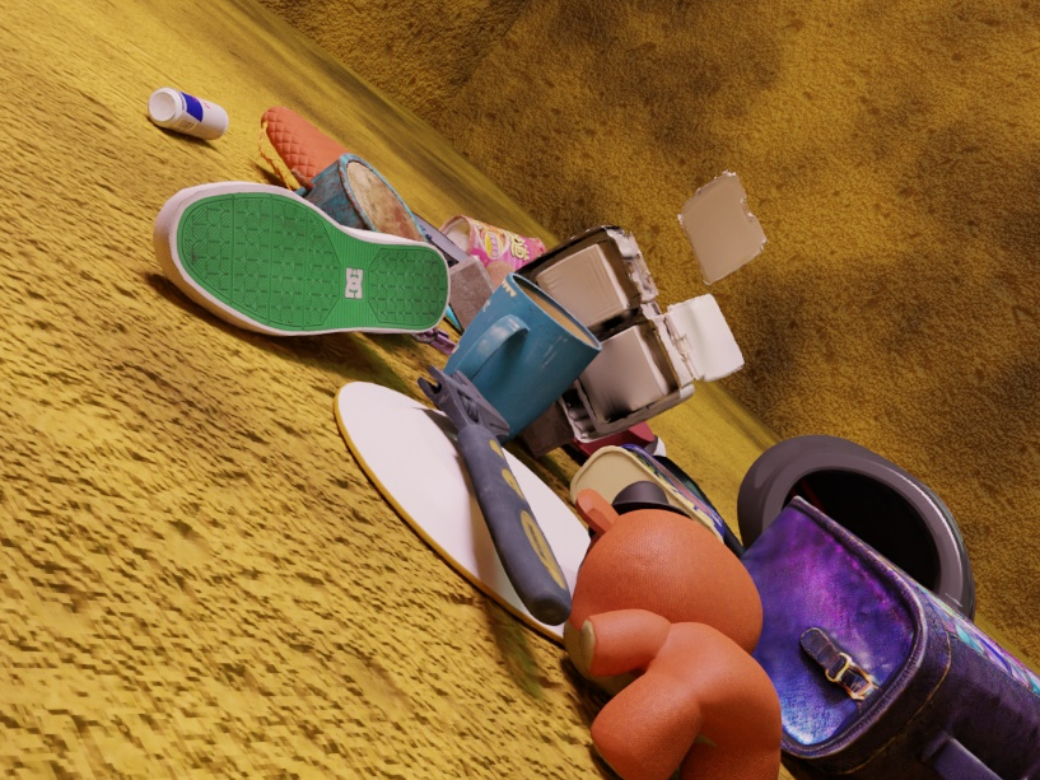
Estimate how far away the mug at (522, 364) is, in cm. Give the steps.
Opposite edges: (593, 334), (507, 435)
Real span across the line of sight ≈ 9.2 cm
Span in pixels = √((593 − 507)² + (435 − 334)²) = 133 px
Focal length ≈ 1170 px
Distance from the camera = focal length × real span ÷ span in pixels = 1170 × 9.2 ÷ 133 = 80.9 cm
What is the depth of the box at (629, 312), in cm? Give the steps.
Opposite edges: (736, 174), (535, 452)
Real span across the line of sight ≈ 25.4 cm
Span in pixels = √((736 − 535)² + (452 − 174)²) = 343 px
Distance from the camera = focal length × real span ÷ span in pixels = 1170 × 25.4 ÷ 343 = 86.6 cm
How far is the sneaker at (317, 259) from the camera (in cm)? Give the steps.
Opposite edges: (156, 218), (437, 324)
Real span across the line of sight ≈ 18.5 cm
Span in pixels = √((437 − 156)² + (324 − 218)²) = 300 px
Distance from the camera = focal length × real span ÷ span in pixels = 1170 × 18.5 ÷ 300 = 72.2 cm
